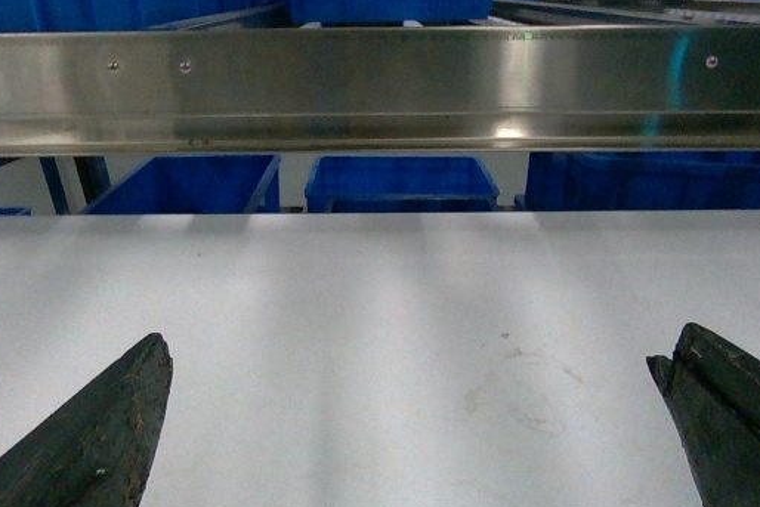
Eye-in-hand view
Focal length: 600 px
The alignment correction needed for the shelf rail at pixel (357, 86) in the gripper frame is 1.7 centimeters left and 8.1 centimeters down.
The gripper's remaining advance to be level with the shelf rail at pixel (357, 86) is 39.1 centimeters.
